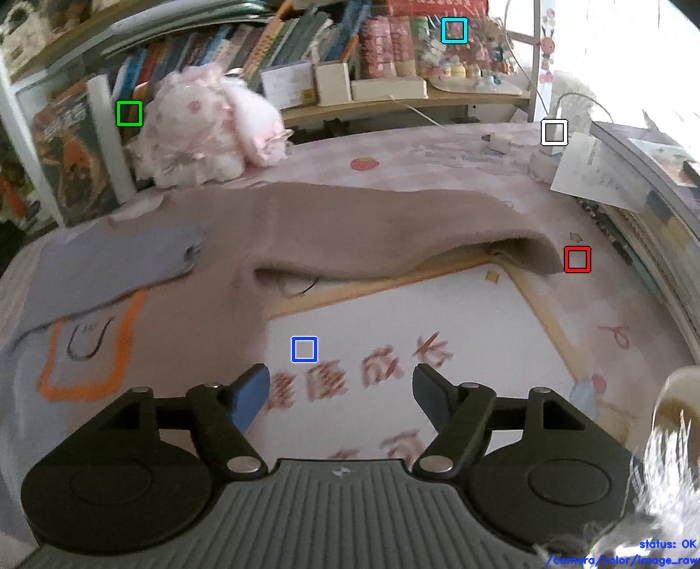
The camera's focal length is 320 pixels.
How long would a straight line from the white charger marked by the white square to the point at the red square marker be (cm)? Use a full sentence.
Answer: The estimated distance from the point at the red square marker to the white charger marked by the white square is 17.5 centimetres.
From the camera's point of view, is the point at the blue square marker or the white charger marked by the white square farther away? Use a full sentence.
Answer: Ranking the white charger marked by the white square and the point at the blue square marker by depth, the farther comes out as the white charger marked by the white square.
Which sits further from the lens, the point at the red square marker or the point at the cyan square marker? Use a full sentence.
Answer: Comparing how far the point at the cyan square marker and the point at the red square marker are from the camera, the farther is the point at the cyan square marker.
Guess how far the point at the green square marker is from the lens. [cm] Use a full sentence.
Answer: The point at the green square marker lies at roughly 42.3 centimetres from the camera.
